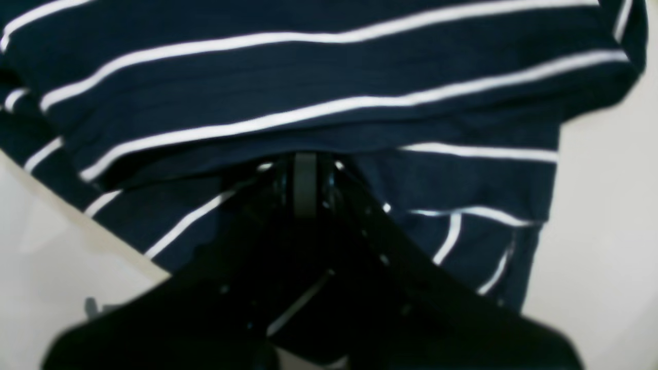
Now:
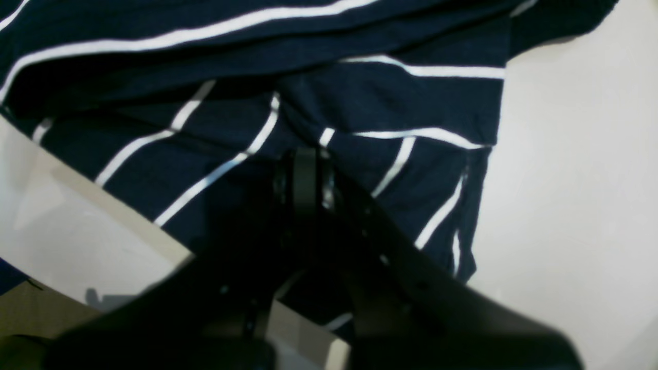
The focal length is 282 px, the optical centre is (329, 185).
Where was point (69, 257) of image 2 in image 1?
out of view
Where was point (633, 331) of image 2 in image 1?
out of view
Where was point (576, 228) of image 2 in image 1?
hidden
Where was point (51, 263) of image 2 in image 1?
out of view
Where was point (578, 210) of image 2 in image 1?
hidden
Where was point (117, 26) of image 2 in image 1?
moved
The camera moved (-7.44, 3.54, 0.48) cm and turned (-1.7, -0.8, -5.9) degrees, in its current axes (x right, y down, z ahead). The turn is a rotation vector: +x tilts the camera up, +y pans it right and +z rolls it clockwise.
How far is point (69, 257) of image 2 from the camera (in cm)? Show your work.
Match in image 1: out of view, so can't triangulate
Depth ~ 12.3 cm
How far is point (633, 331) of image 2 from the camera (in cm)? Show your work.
Match in image 1: out of view, so can't triangulate
Depth ~ 15.8 cm
